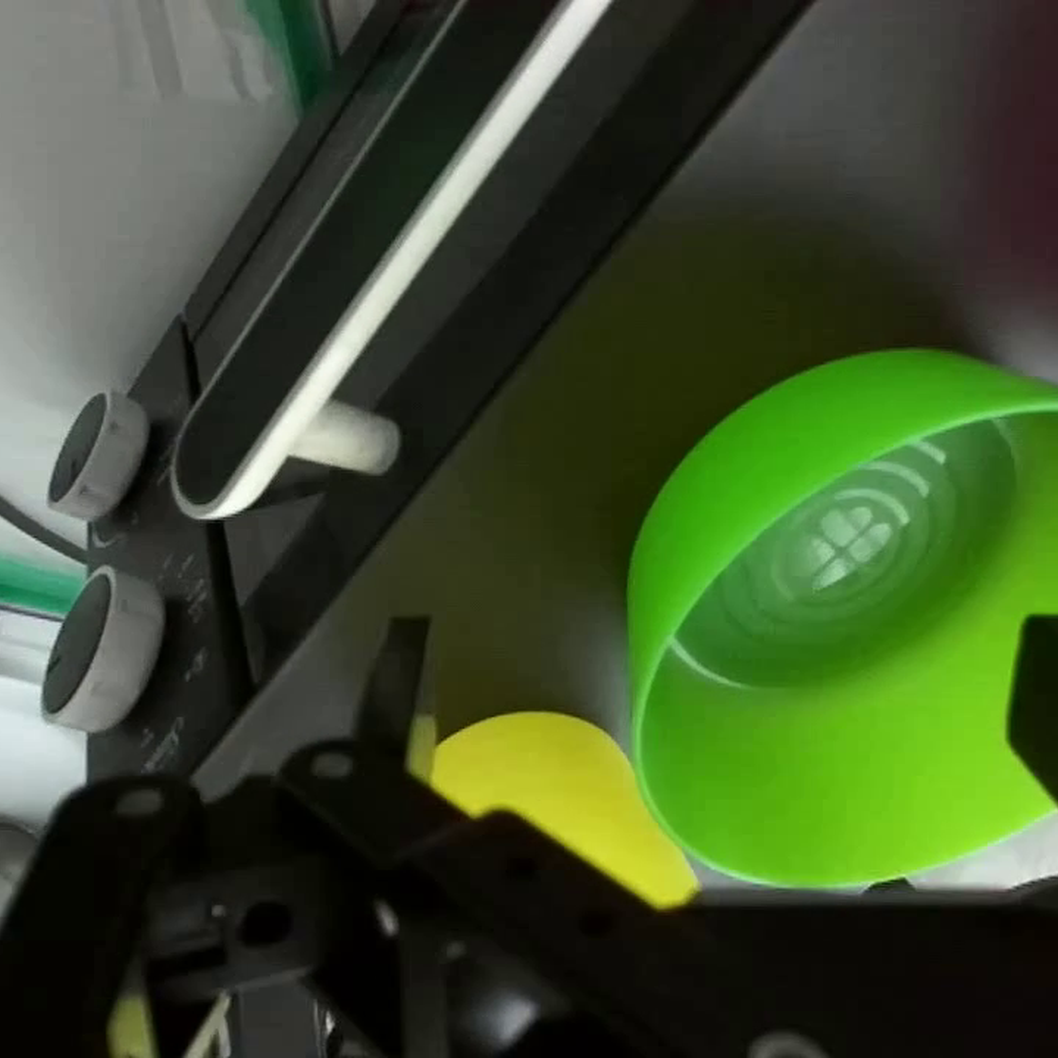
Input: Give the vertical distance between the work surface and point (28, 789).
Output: 0 cm
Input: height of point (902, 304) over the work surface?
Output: 21 cm
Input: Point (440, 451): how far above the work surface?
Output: 21 cm
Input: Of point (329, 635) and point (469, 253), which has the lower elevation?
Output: Point (469, 253)
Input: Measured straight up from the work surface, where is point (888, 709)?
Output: 22 cm
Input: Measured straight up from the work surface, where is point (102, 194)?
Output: 0 cm
